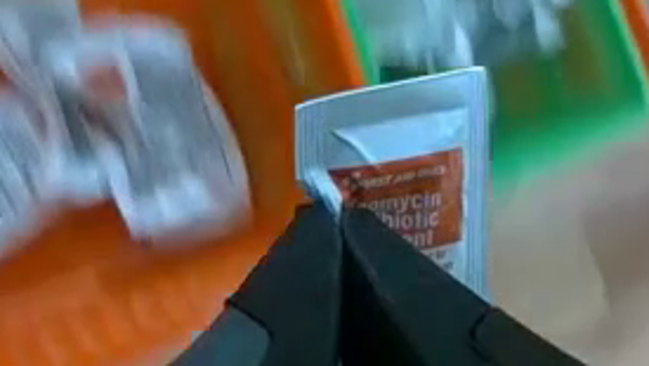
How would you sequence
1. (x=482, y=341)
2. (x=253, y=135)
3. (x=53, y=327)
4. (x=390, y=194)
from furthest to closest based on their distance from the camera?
1. (x=253, y=135)
2. (x=53, y=327)
3. (x=390, y=194)
4. (x=482, y=341)

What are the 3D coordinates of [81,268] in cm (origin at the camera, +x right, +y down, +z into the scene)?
(-6.3, 2.2, 19.7)

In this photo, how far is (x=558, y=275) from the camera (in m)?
0.296

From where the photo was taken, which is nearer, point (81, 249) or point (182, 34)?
point (81, 249)

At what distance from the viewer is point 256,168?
0.221 metres

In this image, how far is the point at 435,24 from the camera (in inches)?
8.66

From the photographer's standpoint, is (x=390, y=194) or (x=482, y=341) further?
(x=390, y=194)

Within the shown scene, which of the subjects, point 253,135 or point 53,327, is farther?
point 253,135

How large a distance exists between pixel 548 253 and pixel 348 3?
147mm

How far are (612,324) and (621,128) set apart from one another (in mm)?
98

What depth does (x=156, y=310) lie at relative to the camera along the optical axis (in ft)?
0.670

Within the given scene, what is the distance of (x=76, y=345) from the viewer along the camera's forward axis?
0.630 feet

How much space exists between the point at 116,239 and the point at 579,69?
166 mm

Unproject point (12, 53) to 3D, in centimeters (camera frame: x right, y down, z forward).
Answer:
(-8.0, -3.3, 18.8)

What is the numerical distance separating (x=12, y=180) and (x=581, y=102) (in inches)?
7.27

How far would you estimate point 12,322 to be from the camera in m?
0.186

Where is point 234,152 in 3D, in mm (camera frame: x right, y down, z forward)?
(-25, -9, 213)

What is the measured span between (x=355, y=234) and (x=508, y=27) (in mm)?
176

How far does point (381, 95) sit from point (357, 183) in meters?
0.013

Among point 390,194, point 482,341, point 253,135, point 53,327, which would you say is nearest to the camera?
point 482,341

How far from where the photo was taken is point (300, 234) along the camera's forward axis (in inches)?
3.74

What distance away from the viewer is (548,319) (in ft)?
0.952

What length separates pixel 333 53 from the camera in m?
0.192
